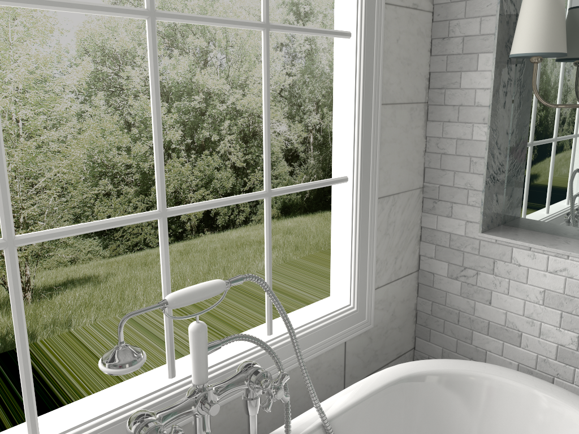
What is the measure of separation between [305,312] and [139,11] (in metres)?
1.20

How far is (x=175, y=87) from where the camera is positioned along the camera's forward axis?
6951 mm

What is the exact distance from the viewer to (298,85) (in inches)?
335

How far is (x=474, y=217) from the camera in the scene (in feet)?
6.70

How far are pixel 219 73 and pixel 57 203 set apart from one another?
292 centimetres

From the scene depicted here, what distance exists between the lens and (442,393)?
1.77 m

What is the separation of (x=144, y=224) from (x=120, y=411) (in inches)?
229

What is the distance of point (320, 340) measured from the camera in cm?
187

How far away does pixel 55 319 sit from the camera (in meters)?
6.30

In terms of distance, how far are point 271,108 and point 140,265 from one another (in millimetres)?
3231

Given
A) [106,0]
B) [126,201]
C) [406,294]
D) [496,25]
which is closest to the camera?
[496,25]

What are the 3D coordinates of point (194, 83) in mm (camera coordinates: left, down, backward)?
(1351, -1599, -7149)

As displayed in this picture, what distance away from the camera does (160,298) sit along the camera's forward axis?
731cm

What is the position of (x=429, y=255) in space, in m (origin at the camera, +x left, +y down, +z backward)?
(-0.62, 0.26, -2.23)

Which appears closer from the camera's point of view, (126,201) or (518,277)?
(518,277)

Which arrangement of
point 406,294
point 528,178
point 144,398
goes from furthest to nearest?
point 406,294 > point 528,178 > point 144,398

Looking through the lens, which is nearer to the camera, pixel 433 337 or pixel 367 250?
pixel 367 250

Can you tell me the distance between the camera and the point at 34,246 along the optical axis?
236 inches

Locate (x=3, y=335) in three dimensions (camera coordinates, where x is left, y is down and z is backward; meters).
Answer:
(3.37, 1.65, -5.92)

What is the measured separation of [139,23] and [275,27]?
554 centimetres

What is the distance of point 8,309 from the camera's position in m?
5.91

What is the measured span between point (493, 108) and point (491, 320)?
2.81 feet

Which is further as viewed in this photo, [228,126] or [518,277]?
[228,126]
